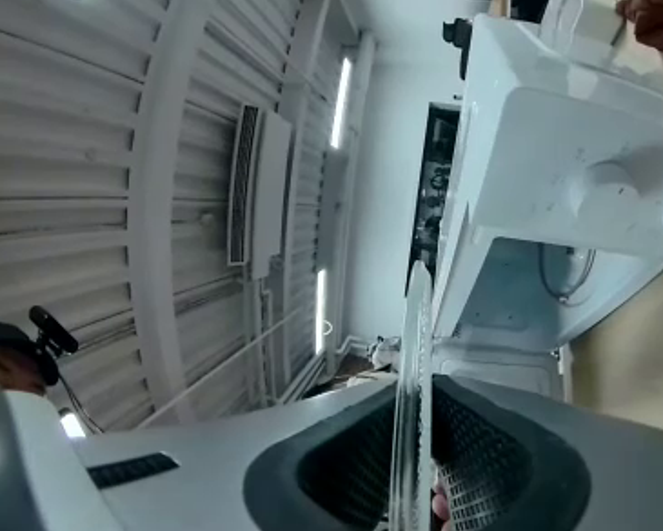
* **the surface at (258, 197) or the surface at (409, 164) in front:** the surface at (258, 197)
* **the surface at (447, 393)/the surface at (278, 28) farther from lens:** the surface at (278, 28)
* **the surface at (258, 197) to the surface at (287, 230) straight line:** 0.77 m
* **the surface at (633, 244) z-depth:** 0.11 m
